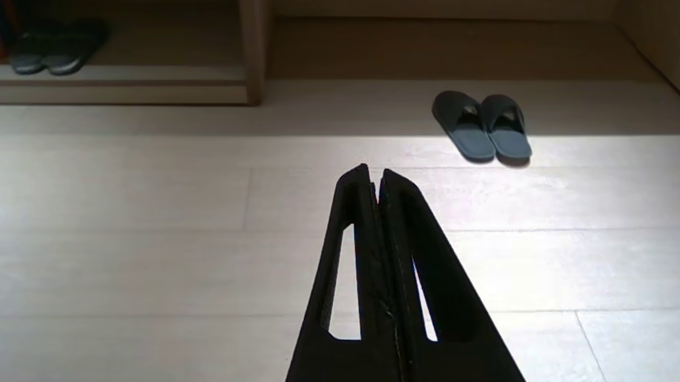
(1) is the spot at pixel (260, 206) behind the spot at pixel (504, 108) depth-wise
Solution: nope
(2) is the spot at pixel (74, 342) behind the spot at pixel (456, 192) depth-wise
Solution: nope
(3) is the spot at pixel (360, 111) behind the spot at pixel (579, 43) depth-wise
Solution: nope
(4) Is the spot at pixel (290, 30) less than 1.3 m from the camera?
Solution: nope
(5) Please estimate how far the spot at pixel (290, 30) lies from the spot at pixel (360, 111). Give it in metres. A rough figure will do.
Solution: 0.5 m
